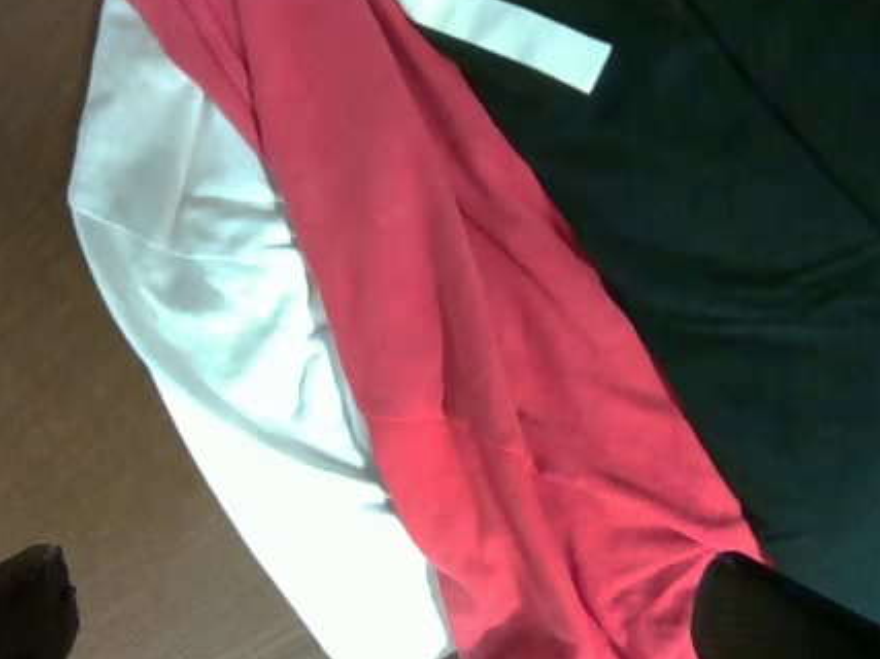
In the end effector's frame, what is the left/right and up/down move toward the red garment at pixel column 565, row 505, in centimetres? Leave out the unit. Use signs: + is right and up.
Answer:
+6.1, -7.4
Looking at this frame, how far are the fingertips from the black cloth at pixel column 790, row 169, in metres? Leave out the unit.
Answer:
0.181
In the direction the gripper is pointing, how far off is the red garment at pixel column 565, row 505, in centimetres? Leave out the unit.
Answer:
11.1
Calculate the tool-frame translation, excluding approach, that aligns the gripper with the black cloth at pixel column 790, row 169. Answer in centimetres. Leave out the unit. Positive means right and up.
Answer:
+12.0, +3.5
